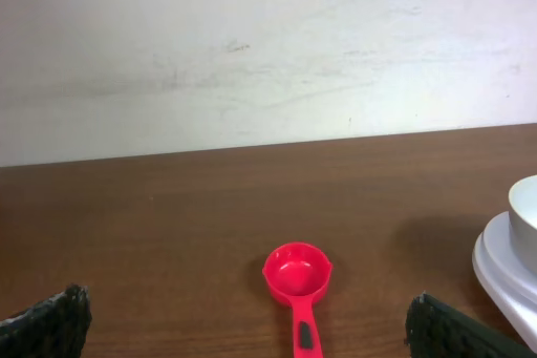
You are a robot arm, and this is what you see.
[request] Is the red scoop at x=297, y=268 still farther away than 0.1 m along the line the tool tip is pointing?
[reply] yep
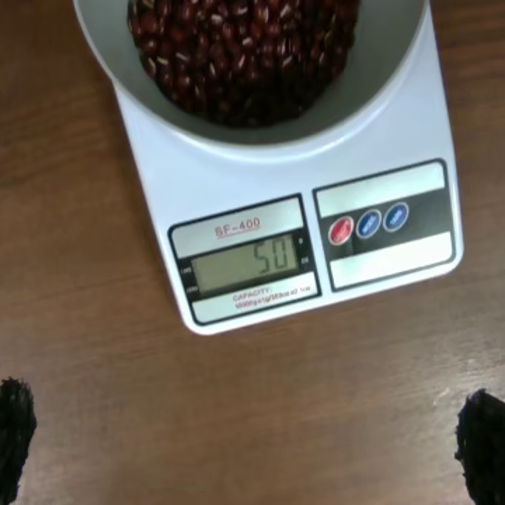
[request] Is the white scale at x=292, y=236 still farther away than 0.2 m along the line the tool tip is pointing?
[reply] nope
